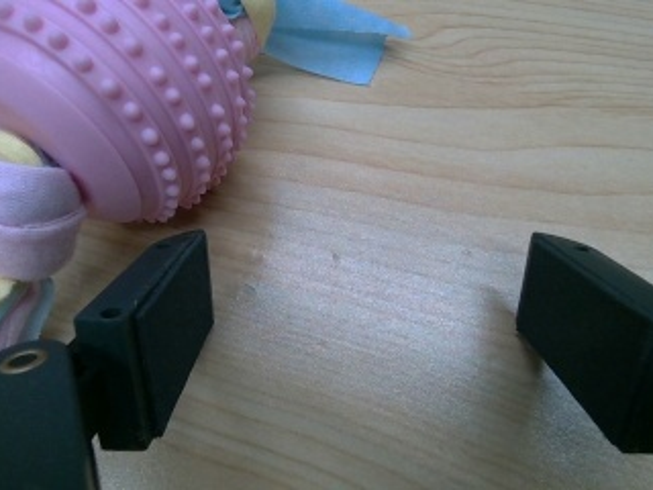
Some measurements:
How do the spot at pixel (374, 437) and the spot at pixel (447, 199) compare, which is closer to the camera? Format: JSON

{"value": "spot at pixel (374, 437)"}

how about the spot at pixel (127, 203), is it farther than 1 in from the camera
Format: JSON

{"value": true}

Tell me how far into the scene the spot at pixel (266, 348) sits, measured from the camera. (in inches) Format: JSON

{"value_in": 3.9}

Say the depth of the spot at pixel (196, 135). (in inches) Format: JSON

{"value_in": 3.4}

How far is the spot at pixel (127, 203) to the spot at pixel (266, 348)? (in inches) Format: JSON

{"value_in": 1.7}

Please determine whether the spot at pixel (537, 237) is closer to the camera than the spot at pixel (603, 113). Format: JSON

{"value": true}

